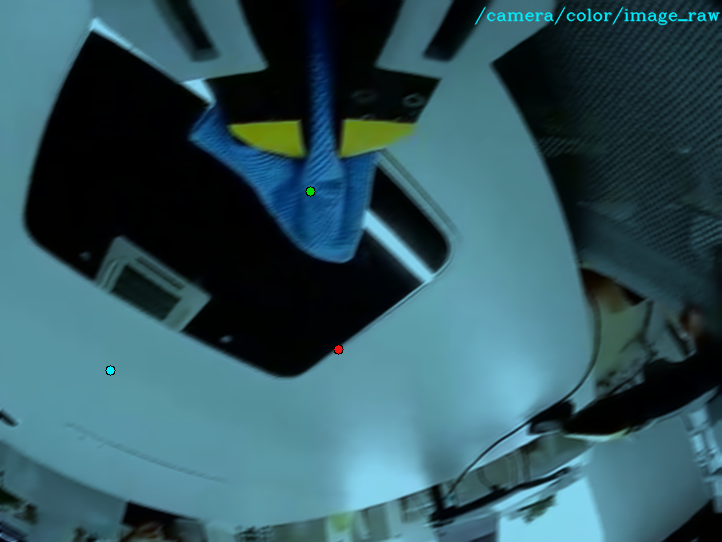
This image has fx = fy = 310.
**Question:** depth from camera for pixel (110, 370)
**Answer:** Roughly 19.4 cm

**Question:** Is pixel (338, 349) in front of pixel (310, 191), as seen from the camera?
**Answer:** Nope

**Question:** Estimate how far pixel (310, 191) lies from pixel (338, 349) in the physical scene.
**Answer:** Roughly 12.9 cm

